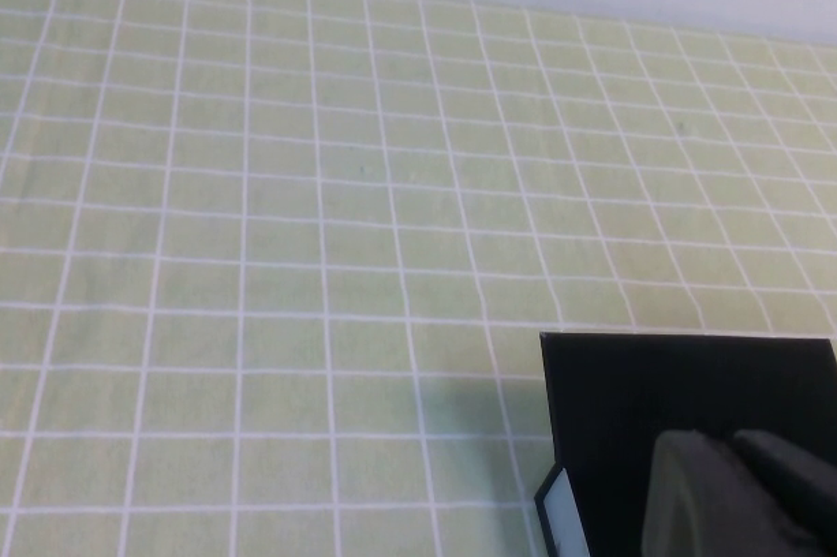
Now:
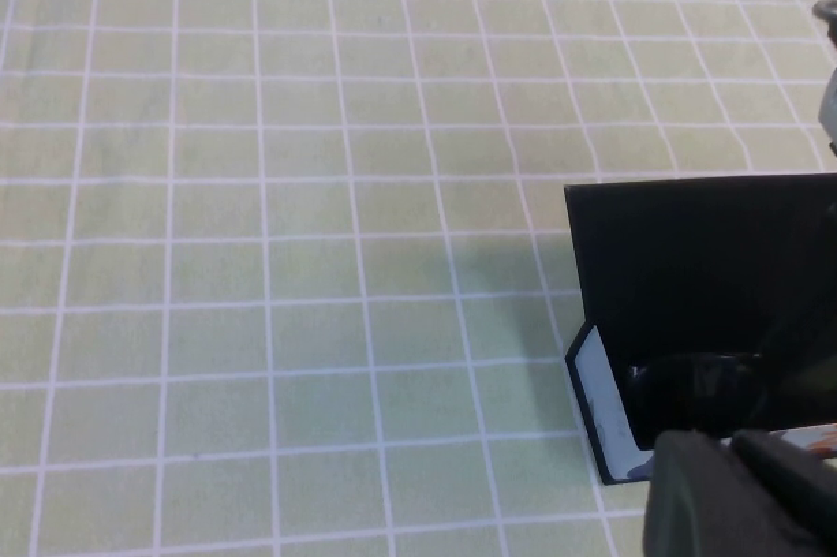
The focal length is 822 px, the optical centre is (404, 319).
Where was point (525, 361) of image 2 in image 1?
[487, 504]
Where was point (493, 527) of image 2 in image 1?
out of view
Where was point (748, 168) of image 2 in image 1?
[702, 327]
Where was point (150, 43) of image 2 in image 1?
[144, 178]
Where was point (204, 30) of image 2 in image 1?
[196, 170]
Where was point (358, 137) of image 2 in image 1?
[335, 276]
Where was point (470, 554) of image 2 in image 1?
out of view
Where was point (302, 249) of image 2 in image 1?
[275, 382]
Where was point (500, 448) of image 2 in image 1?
out of view
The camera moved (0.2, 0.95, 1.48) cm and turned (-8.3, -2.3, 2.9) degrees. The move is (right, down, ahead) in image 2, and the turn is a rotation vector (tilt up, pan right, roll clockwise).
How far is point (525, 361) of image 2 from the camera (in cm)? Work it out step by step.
In image 1: (487, 504)
Lens distortion: small
Without the rotation = (487, 504) rotated by (8.3, 2.3, -2.9) degrees = (525, 378)
Shift in y = 378 - 361 = 17 px
Pixels from centre = 378 - 319 = 59 px
Depth = (focal length · move down - pixels from centre · move ahead) / shift = (822 · 0.95 - 59 · 1.48) / 17 = (780.9 - 87.32) / 17 = 693.58 / 17 = 40.8 cm
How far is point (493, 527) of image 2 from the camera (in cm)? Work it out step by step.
In image 1: out of view, so can't triangulate
Depth by eye ≈ 35.8 cm
